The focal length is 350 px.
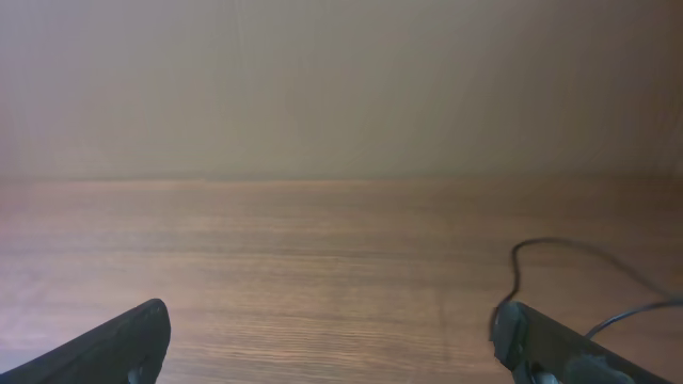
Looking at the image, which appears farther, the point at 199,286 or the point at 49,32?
the point at 49,32

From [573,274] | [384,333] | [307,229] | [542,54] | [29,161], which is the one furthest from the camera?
[29,161]

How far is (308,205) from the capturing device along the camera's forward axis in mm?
561

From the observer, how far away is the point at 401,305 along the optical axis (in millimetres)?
354

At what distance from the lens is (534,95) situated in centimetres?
57.1

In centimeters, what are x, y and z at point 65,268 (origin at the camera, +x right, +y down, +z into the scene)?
(-34.6, 9.8, 43.5)

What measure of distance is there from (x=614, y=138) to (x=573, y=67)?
0.494 ft

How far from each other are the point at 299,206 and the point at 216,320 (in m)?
0.244

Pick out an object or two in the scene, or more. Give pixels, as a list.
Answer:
- cables (515, 266)

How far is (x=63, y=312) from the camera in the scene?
1.197 feet

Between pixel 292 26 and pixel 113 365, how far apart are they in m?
0.571

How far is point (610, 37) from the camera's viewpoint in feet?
1.727

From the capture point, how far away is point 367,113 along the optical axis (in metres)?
0.607

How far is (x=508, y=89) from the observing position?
571 mm

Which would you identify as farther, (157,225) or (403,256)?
(157,225)

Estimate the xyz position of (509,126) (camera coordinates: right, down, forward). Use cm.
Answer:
(29.8, -11.3, 59.7)

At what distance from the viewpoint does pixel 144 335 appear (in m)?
0.083

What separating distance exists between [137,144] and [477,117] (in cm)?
63.4
